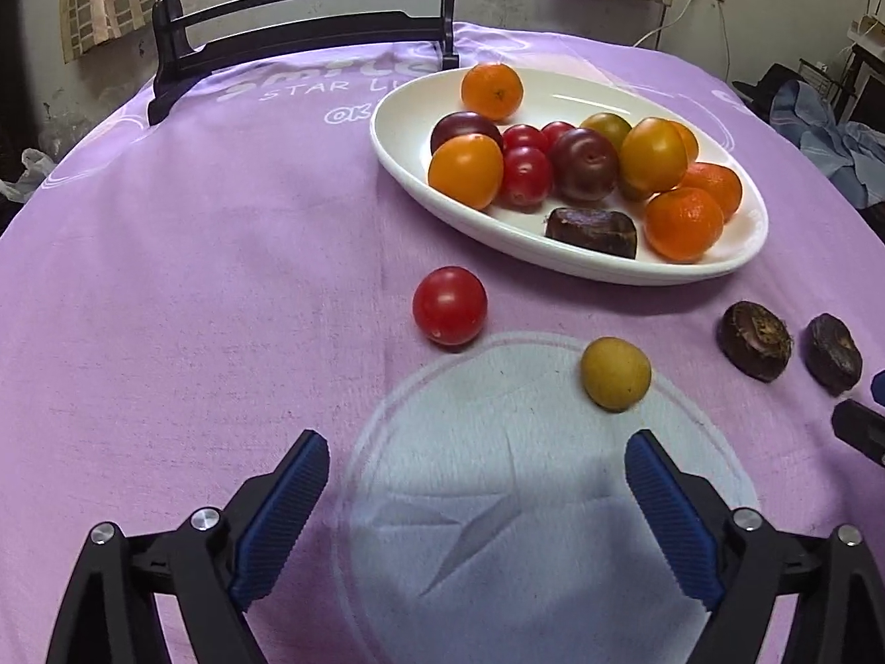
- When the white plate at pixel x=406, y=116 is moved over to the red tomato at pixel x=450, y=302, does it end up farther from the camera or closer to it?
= closer
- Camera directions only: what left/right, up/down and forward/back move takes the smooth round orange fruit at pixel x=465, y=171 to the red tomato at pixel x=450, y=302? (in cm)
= 0.5 to the left; 6.1 down; 2.7 back
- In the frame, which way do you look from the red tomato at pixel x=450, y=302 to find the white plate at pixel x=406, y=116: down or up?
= up
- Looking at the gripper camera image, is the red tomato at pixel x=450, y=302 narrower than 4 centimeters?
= yes
